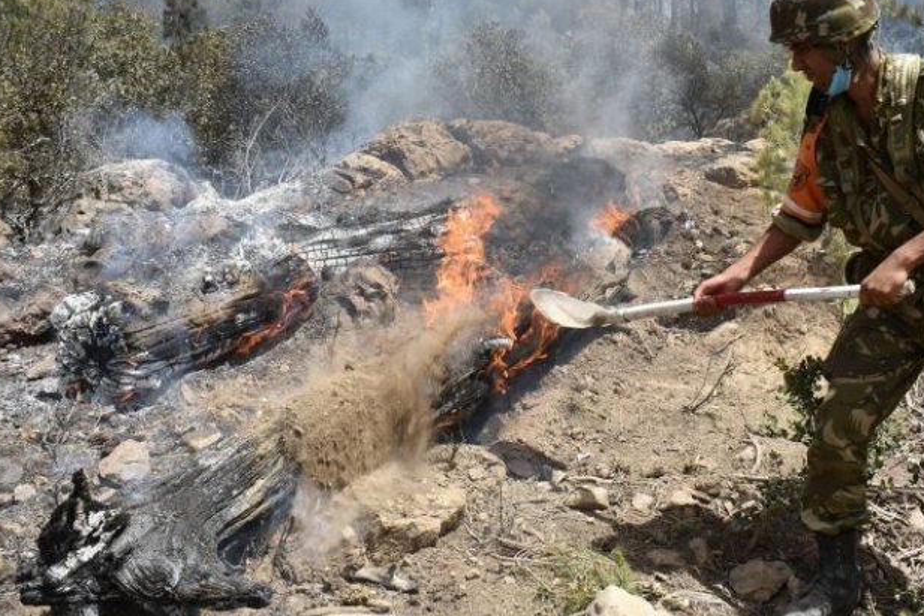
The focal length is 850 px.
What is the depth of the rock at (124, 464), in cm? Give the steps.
Endpoints: (97, 464), (151, 464)
Physical span ≈ 23.6 cm
Span in pixels = 151 − 97 = 54 px
Depth = focal length × physical span ÷ span in pixels = 850 × 23.6 ÷ 54 = 371.5 cm
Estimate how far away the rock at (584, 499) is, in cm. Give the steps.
Endpoints: (566, 498), (610, 498)
Physical span ≈ 18.1 cm
Span in pixels = 610 − 566 = 44 px
Depth = focal length × physical span ÷ span in pixels = 850 × 18.1 ÷ 44 = 349.7 cm
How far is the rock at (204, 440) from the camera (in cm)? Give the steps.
Endpoints: (183, 445), (220, 430)
Physical span ≈ 18.4 cm
Span in pixels = √((220 − 183)² + (445 − 430)²) = 40 px
Depth = focal length × physical span ÷ span in pixels = 850 × 18.4 ÷ 40 = 391.0 cm
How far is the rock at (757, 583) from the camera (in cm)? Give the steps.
Endpoints: (728, 576), (793, 576)
Physical span ≈ 22.3 cm
Span in pixels = 793 − 728 = 65 px
Depth = focal length × physical span ÷ span in pixels = 850 × 22.3 ÷ 65 = 291.6 cm
